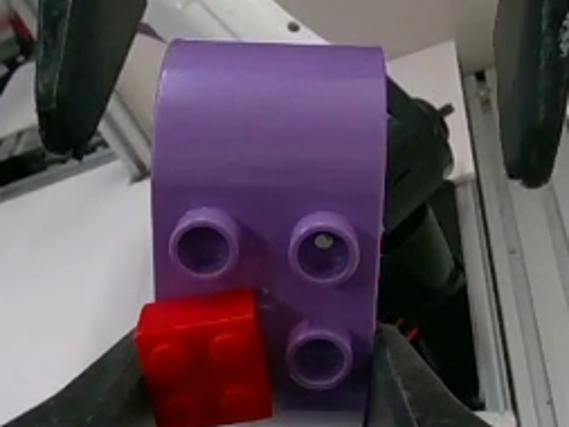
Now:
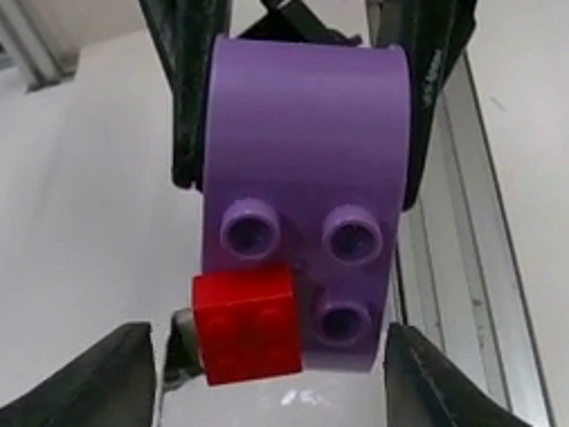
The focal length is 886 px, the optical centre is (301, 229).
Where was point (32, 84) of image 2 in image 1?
[135, 175]
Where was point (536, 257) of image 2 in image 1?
out of view
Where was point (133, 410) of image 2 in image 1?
on the gripper
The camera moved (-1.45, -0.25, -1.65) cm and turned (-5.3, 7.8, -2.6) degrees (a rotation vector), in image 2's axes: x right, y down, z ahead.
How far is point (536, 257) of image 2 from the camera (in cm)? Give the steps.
Same point in image 1: out of view, so can't triangulate
Estimated depth ≈ 50.8 cm
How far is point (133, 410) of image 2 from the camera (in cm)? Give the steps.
Same point in image 1: it moves with the camera, so can't triangulate
Estimated depth ≈ 13.4 cm
